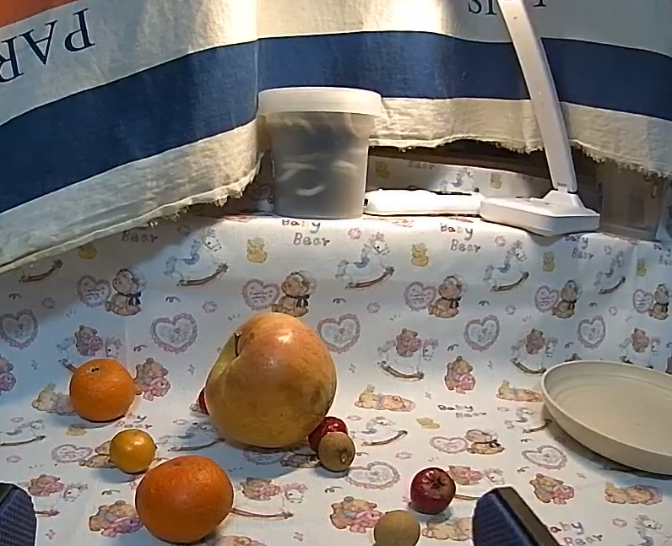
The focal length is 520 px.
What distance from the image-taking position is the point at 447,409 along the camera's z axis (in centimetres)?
41.5

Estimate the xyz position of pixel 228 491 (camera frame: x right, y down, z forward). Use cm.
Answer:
(-5.2, 10.8, 23.6)

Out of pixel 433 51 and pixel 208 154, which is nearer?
pixel 208 154

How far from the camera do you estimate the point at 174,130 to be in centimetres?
34.3

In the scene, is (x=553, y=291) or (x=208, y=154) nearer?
(x=208, y=154)

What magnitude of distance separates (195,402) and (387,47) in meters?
0.357

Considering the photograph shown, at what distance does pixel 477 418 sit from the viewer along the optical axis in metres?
0.399

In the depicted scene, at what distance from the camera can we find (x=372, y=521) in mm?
260

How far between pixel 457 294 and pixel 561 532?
23.0 cm

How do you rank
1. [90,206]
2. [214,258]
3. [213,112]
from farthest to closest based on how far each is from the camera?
[214,258]
[213,112]
[90,206]

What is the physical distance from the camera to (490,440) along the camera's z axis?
0.361 meters

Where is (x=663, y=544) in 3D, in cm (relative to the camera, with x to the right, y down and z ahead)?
(20.3, 14.7, 23.1)

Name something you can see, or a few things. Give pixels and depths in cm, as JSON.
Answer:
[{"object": "large yellow-pink fruit", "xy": [272, 381], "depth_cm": 29.7}, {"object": "cream plate", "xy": [646, 421], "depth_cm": 38.1}, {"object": "round tan fruit", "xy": [397, 531], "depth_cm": 22.9}, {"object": "orange", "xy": [183, 499], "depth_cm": 21.8}]

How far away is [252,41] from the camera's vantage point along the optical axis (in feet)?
1.238

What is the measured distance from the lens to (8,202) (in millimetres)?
311

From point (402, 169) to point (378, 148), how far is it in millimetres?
32

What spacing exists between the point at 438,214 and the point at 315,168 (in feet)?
0.442

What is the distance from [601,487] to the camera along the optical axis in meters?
0.296
